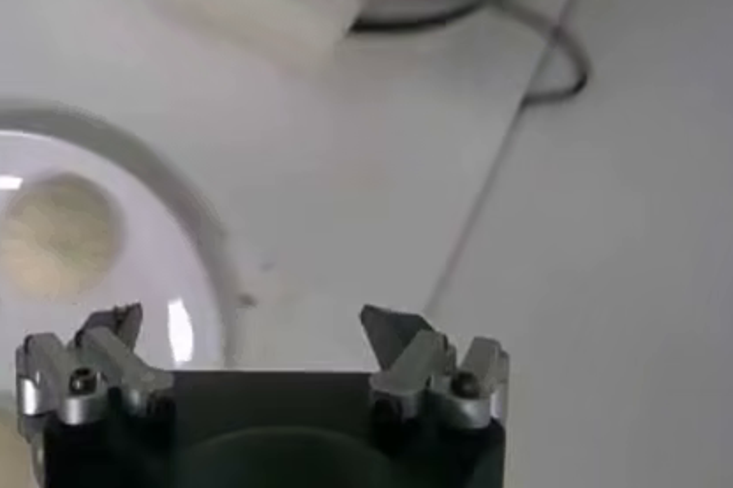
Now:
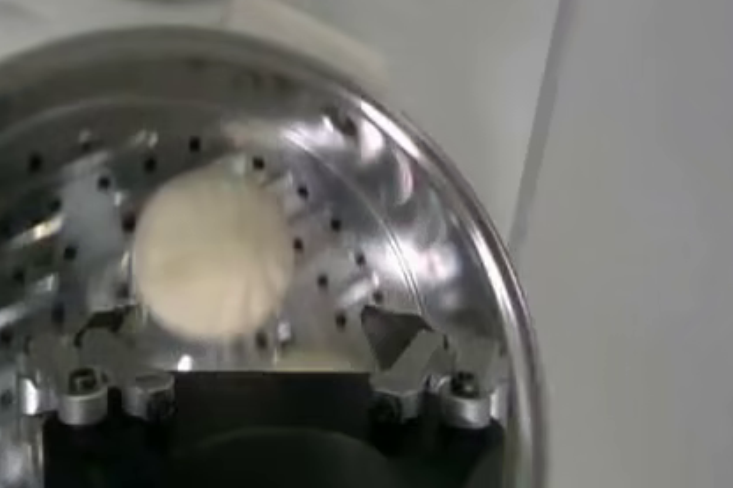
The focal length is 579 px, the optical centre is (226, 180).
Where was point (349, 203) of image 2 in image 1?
out of view
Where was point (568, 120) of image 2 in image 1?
out of view
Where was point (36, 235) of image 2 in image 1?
out of view
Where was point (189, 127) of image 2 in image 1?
out of view
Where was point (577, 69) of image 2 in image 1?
out of view
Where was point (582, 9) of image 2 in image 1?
out of view
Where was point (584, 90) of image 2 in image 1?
out of view
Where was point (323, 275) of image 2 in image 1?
out of view
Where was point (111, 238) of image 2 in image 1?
out of view
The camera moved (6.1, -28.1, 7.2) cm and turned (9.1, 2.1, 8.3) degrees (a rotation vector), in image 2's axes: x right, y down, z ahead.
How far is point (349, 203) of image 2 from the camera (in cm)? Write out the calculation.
Same point in image 1: out of view, so can't triangulate
Depth by eye ≈ 30.8 cm
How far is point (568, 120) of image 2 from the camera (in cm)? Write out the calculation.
Same point in image 1: out of view, so can't triangulate
Depth by eye ≈ 51.8 cm
